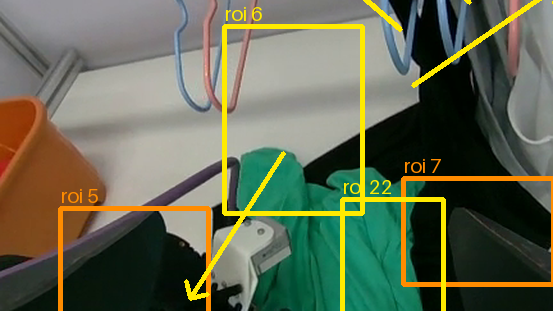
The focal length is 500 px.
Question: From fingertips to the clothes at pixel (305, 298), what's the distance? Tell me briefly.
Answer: Measured from the fingertips, the clothes at pixel (305, 298) is 38.0 cm away.

